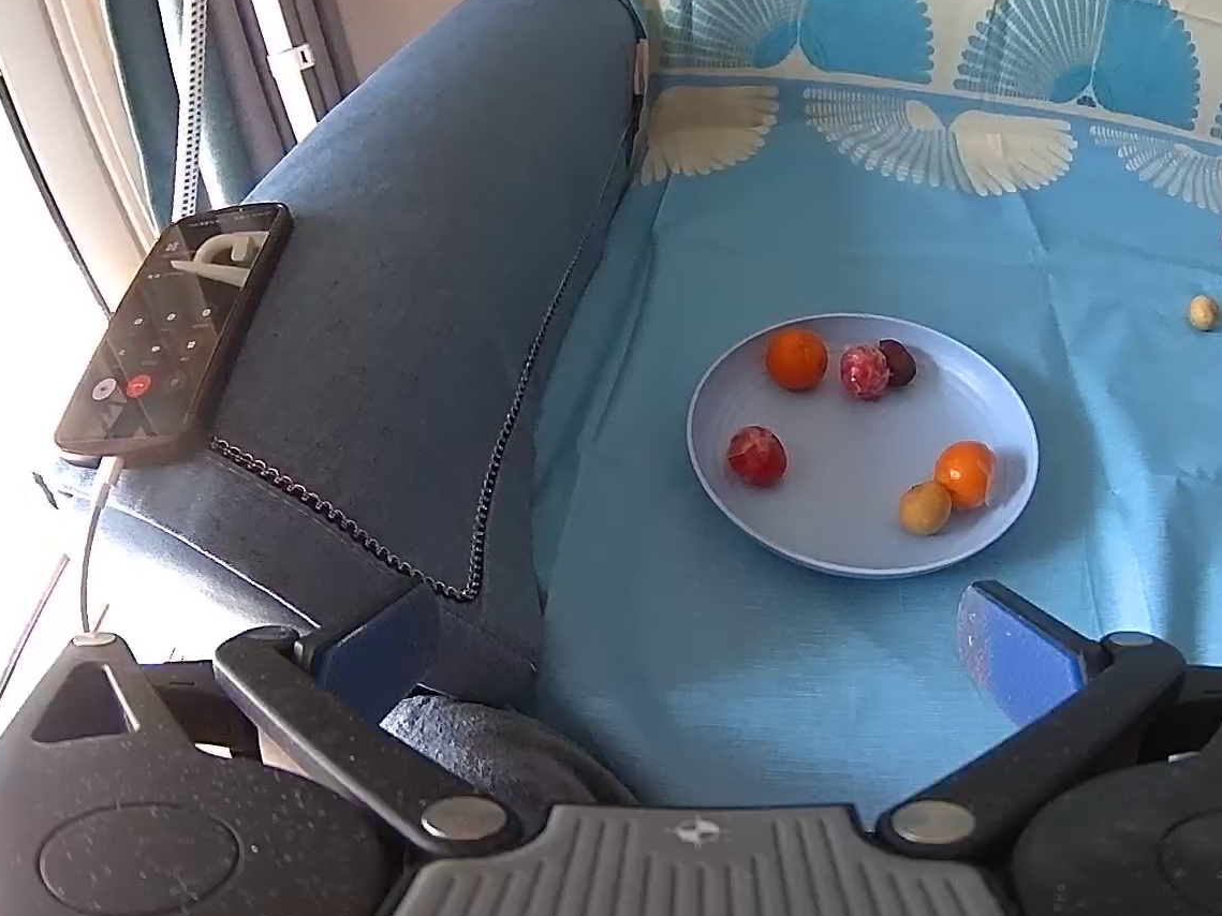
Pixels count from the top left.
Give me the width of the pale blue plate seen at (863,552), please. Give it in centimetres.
Around 19.9 centimetres
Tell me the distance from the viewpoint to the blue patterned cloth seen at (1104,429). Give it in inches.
Around 18.0 inches
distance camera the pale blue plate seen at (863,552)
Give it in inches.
Around 15.8 inches
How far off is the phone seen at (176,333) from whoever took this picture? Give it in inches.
Around 11.4 inches
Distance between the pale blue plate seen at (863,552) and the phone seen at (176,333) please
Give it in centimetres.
Around 34.6 centimetres
